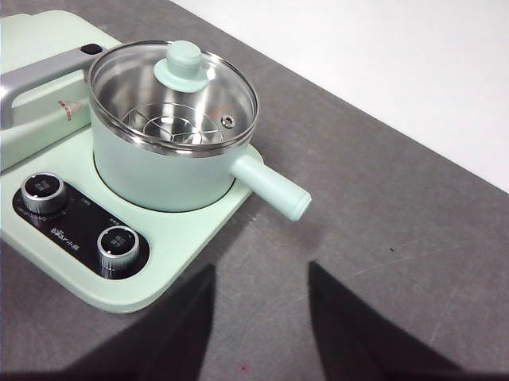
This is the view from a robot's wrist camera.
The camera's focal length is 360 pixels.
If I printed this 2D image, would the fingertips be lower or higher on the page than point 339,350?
higher

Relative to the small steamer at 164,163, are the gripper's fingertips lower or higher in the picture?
lower

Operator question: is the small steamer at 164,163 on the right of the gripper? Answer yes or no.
no

